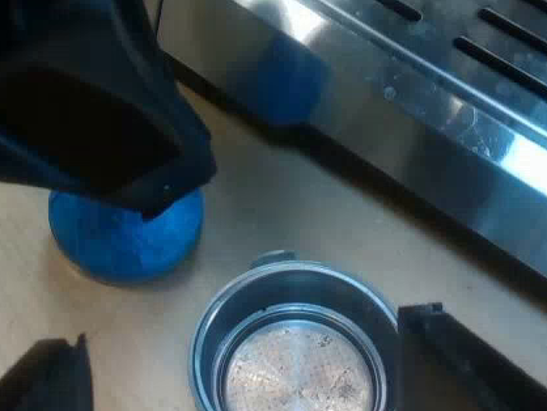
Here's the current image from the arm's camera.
When you look at this picture and think about how far things are from the camera, which would you say is nearer, the point at (433, 229) or the point at (469, 402)? Format: JSON -> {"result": "point at (469, 402)"}
Quick one: depth of the point at (416, 410)? (in centimetres) Format: JSON -> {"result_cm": 12.0}
Estimate how far from the lens the point at (35, 364) is. (in centimetres) Format: JSON -> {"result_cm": 10.6}
Taking depth into account, what's the distance between the point at (469, 402) and the point at (35, 364)? (in centimetres) Format: JSON -> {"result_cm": 5.6}
how far away is the point at (414, 9) from the camera in this shot
(in centimetres) Format: JSON -> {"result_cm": 25.2}
